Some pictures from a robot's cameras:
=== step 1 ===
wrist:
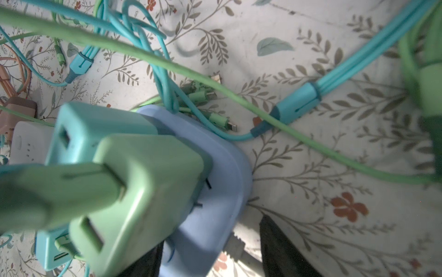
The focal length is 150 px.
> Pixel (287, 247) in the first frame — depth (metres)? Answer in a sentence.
Along the camera's viewing axis, pixel (287, 247) in the first frame is 0.066 m out.
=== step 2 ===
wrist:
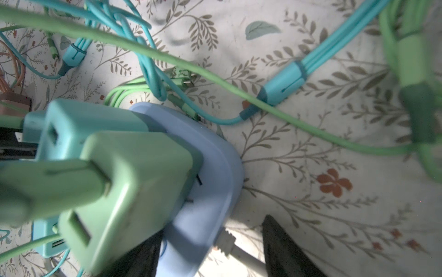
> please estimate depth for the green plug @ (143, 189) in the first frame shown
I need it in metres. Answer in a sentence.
From the look of it, the green plug @ (143, 189) in the first frame shown is 0.043 m from the camera.
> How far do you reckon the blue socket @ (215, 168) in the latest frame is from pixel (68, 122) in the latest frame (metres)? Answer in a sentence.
The distance separating the blue socket @ (215, 168) in the latest frame and pixel (68, 122) in the latest frame is roughly 0.063 m.
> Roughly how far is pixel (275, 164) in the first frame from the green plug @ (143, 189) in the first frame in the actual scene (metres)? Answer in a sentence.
The segment joining pixel (275, 164) in the first frame and the green plug @ (143, 189) in the first frame has a length of 0.082 m.
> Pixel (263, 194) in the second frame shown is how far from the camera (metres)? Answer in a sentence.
The camera is separated from pixel (263, 194) in the second frame shown by 0.101 m.
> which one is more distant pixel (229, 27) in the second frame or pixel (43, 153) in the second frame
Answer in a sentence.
Of pixel (229, 27) in the second frame and pixel (43, 153) in the second frame, the one farther from the camera is pixel (229, 27) in the second frame.
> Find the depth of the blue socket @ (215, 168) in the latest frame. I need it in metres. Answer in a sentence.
The blue socket @ (215, 168) in the latest frame sits 0.083 m from the camera.
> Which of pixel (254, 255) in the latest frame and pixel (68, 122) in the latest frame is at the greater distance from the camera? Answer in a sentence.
Comparing pixel (68, 122) in the latest frame and pixel (254, 255) in the latest frame, the more distant object is pixel (254, 255) in the latest frame.
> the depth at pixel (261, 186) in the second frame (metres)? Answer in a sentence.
The distance from the camera to pixel (261, 186) in the second frame is 0.101 m.
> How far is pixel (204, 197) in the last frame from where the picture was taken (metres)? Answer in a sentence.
From where the picture was taken, pixel (204, 197) in the last frame is about 0.085 m away.
